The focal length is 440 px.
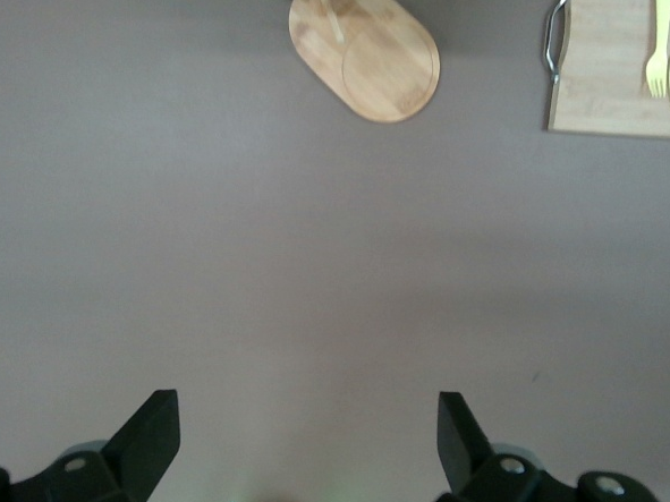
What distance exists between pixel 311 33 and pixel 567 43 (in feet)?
1.088

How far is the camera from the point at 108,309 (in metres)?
0.644

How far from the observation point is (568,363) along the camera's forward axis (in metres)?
0.652

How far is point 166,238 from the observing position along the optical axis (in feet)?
2.054

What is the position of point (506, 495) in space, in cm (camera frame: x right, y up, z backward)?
(3.7, -5.3, -9.4)

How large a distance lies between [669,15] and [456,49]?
10.38 inches

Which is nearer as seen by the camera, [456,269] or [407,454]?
[456,269]

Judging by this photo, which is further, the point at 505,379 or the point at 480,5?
the point at 505,379

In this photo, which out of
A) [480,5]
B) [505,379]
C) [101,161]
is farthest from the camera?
[505,379]

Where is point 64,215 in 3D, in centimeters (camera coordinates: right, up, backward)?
(-38.6, 5.0, -62.2)

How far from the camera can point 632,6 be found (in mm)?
554

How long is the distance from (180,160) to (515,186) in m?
0.466

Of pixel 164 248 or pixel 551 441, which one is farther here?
pixel 551 441

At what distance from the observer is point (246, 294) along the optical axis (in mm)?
638

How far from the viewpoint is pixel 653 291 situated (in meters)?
0.633

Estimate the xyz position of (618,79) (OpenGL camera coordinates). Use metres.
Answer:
(0.371, 0.224, -0.569)

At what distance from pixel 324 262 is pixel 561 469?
496 mm

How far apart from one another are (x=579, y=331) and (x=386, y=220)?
0.333 metres

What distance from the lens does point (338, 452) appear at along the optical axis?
67.9 cm

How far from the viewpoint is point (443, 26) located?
1.891ft

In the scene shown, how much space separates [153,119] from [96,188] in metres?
0.128

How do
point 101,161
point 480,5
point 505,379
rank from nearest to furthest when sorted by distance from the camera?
point 480,5, point 101,161, point 505,379

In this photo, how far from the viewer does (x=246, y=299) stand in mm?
640
